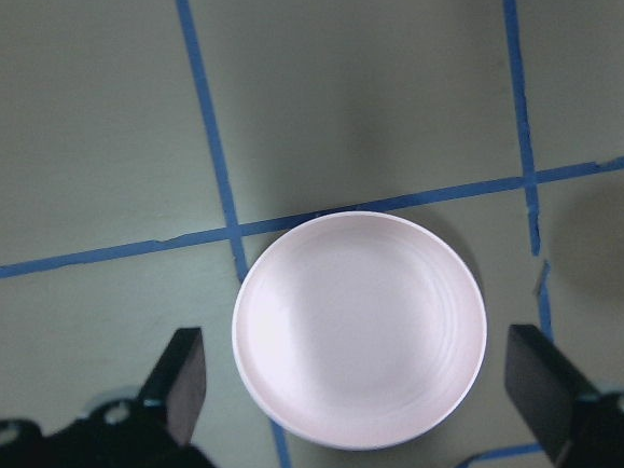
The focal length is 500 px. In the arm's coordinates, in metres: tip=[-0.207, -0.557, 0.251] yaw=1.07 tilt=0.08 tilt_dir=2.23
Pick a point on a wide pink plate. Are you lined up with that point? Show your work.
Wide pink plate: at (358, 327)
Spot straight below the gripper: (330, 229)
Error right in the image: about 0.023 m
Error up in the image: about -0.083 m
Image right, in the arm's axes = (cos(yaw), sin(yaw)) = (cos(1.07), sin(1.07)) = (0.480, 0.877)
Image up, in the arm's axes = (-sin(yaw), cos(yaw)) = (-0.877, 0.480)
Move = error right * image right + error up * image up = 0.023 * (0.480, 0.877) + (-0.083) * (-0.877, 0.480) = (0.084, -0.020) m
Target = tip + move = (-0.207, -0.557) + (0.084, -0.020) = (-0.123, -0.577) m
Length of the move = sqrt(0.084^2 + (-0.020)^2) = 0.086 m
Lined up (within 0.02 m)? 0.086 >= 0.02, so no
